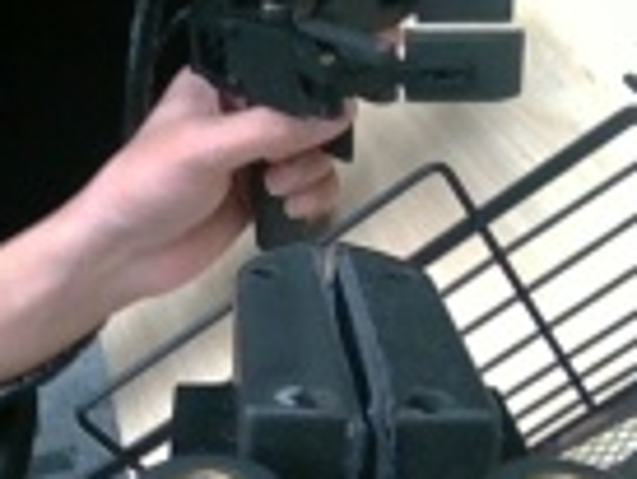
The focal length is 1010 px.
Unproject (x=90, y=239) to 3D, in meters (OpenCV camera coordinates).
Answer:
(-0.093, 0.000, 0.404)

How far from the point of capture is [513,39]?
0.352 meters

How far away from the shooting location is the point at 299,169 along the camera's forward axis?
410 millimetres

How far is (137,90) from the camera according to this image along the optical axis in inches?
17.35

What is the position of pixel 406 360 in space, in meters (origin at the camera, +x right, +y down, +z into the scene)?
(0.007, 0.010, 0.085)

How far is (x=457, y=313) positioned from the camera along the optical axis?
16.11 inches

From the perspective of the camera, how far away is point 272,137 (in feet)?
1.248

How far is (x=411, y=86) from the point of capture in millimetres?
350

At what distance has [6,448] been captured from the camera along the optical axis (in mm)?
439

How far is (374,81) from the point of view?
0.347 m

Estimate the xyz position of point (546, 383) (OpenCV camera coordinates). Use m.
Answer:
(0.079, 0.051, 0.365)

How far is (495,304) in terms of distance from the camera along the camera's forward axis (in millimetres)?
396
